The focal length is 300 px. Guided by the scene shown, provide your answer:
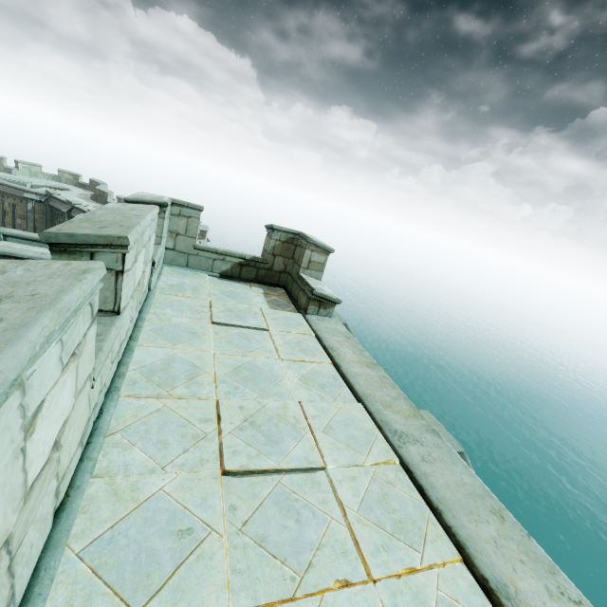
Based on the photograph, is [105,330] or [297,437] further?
[297,437]

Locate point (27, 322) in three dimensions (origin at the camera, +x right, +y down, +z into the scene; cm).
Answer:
(-107, 8, 117)

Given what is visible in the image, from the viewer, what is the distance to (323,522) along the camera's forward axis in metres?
2.27

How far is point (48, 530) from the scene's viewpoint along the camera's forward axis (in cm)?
168

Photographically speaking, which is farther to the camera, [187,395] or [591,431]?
[591,431]

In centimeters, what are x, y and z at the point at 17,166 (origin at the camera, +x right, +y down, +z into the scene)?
(-3089, -1480, 3278)

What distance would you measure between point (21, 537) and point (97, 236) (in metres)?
2.10

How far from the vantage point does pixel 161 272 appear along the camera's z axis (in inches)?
231

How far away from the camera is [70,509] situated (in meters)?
1.82

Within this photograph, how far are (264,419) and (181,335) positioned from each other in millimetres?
1747

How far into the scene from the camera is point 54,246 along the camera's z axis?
99.7 inches

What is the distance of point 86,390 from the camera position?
2.02 m

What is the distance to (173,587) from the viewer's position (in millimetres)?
1650

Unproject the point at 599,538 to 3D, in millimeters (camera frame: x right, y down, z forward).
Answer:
(39642, 31397, 40594)

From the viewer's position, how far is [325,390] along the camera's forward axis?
3.88 metres

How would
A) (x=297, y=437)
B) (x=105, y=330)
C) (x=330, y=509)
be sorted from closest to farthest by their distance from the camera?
(x=330, y=509)
(x=105, y=330)
(x=297, y=437)

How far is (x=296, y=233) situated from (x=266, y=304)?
6.30ft

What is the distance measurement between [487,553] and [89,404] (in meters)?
3.17

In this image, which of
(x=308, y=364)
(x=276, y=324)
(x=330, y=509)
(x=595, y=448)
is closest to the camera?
(x=330, y=509)

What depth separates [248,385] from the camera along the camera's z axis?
11.4 feet

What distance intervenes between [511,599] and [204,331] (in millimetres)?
3942

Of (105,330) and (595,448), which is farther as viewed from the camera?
(595,448)

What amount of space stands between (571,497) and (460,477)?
6183 centimetres
